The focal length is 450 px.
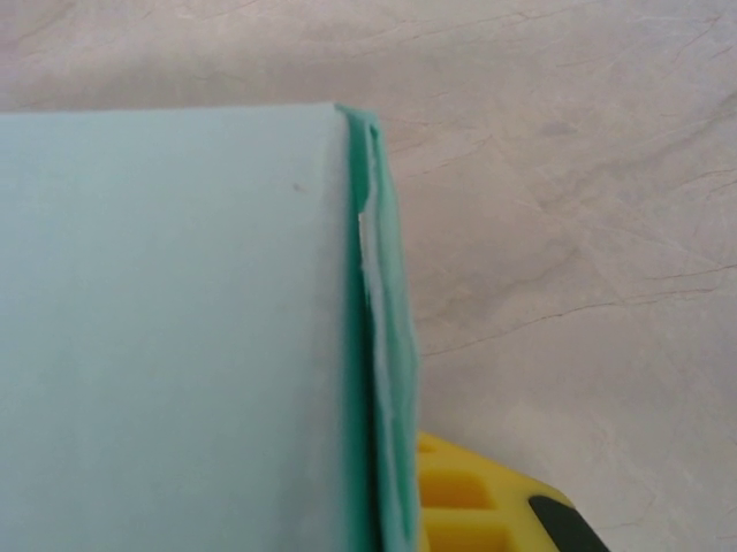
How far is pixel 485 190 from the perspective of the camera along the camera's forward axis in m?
0.186

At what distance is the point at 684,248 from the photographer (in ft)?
0.540

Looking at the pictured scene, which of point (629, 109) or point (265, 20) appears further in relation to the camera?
point (265, 20)

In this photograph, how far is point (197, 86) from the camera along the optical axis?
0.232 m

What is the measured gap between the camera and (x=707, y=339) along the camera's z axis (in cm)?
15.6

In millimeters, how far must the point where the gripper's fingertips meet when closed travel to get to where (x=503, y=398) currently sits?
87

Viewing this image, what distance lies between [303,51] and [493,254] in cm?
14.0

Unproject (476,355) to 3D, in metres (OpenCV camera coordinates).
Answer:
(0.042, 0.029, 0.170)

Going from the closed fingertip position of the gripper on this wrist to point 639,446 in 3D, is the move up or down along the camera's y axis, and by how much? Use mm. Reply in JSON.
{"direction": "down", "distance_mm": 22}

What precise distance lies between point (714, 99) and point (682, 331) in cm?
9.5

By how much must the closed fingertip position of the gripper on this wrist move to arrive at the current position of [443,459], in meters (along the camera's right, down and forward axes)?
(0.012, -0.005, -0.018)

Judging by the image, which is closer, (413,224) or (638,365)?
(638,365)

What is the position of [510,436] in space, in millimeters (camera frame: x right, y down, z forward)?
(53, 57, 160)

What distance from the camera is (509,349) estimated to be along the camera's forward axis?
0.552 feet

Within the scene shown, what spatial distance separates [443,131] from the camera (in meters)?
0.197

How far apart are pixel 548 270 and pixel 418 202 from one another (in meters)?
0.059

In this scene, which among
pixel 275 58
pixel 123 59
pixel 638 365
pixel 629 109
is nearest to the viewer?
pixel 638 365

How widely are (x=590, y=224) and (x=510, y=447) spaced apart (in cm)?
8.9

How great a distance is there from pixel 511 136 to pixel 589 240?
0.054 m

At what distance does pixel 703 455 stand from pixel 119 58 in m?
0.323

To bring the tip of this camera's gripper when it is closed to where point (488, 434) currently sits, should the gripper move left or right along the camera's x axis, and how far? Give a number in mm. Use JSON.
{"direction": "right", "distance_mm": 44}

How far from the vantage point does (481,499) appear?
0.214ft

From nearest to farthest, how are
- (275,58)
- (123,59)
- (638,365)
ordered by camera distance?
(638,365) < (275,58) < (123,59)

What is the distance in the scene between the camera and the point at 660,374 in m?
0.156

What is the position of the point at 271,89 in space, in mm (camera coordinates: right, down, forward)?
(-45, -93, 222)

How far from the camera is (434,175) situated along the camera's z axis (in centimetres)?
19.2
